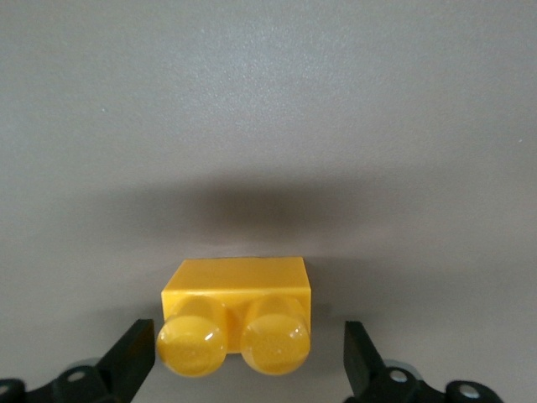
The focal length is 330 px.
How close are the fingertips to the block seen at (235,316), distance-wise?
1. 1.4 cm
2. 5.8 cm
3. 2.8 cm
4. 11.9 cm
3

